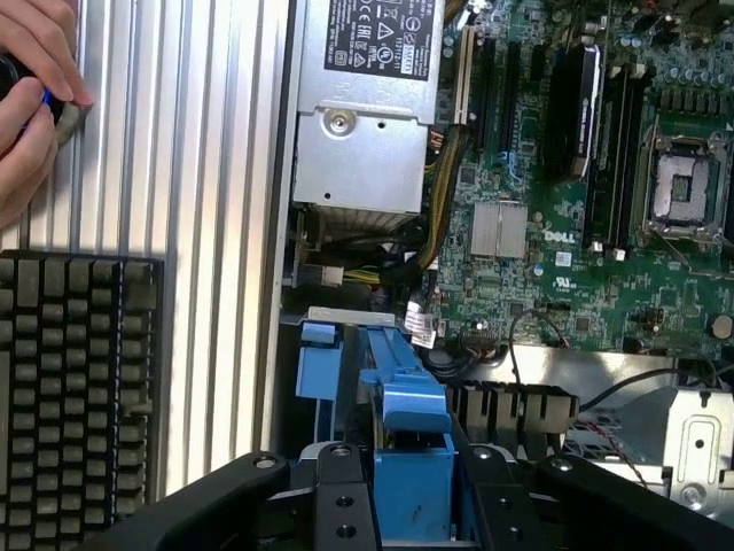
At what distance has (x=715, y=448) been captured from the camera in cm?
30.6

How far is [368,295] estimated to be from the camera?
0.313 meters

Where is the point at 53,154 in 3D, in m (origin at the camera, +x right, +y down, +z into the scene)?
(-0.253, -0.102, 0.361)

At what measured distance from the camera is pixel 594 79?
30.2cm

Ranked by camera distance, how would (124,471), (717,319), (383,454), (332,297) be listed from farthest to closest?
(717,319), (124,471), (332,297), (383,454)

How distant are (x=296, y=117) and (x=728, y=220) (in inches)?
14.95

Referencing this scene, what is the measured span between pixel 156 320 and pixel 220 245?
0.081m

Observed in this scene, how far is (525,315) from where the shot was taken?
378mm

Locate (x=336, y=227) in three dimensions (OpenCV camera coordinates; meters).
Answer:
(-0.021, -0.037, 0.315)

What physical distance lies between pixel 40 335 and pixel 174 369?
0.103 meters

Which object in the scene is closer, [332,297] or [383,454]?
[383,454]

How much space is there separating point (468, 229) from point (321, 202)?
0.607ft

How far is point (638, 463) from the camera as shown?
309 millimetres

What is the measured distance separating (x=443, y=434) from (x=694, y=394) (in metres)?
0.272

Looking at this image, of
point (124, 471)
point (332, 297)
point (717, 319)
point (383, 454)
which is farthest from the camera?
point (717, 319)

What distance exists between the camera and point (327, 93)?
0.216 meters

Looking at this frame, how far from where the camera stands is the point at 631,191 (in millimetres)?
373

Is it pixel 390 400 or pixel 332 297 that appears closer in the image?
pixel 390 400

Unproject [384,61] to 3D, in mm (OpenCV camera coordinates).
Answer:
(9, -106, 216)

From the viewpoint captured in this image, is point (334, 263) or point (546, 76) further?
point (546, 76)

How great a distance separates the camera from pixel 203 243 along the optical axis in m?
0.386

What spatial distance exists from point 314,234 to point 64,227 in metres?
0.253

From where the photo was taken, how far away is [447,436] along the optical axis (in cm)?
12.2
